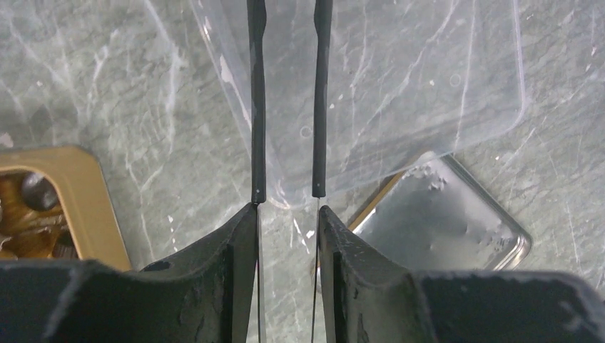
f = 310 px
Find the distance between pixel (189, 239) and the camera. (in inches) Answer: About 11.1 inches.
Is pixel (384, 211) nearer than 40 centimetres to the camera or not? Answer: Yes.
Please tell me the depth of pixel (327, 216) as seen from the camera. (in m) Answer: About 0.120 metres.
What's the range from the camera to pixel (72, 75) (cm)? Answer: About 23.0 centimetres.
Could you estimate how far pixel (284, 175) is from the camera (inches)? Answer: About 10.9 inches.
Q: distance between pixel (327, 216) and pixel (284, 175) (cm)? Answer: About 16.1 centimetres.
